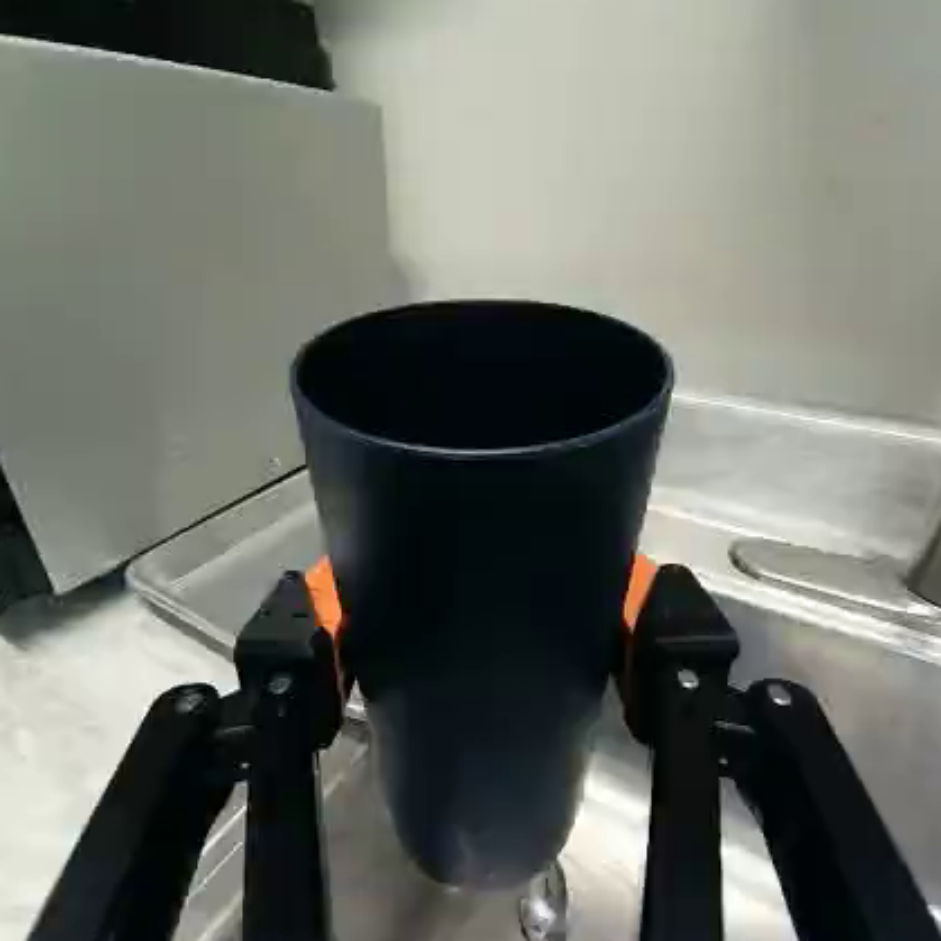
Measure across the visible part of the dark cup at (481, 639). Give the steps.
True size ≈ 16.6 cm
Opposite edges: (481, 302), (481, 885)
Apparent size = 885 - 302 = 583 px
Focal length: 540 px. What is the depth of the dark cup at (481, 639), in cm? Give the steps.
Distance = focal length * true size / apparent size = 540 * 16.6 / 583 = 15.4 cm
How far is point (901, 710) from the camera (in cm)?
33.1
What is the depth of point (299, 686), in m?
0.120
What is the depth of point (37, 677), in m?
0.310
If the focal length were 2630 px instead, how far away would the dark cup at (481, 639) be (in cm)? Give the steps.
Distance = focal length * true size / apparent size = 2630 * 16.6 / 583 = 74.9 cm
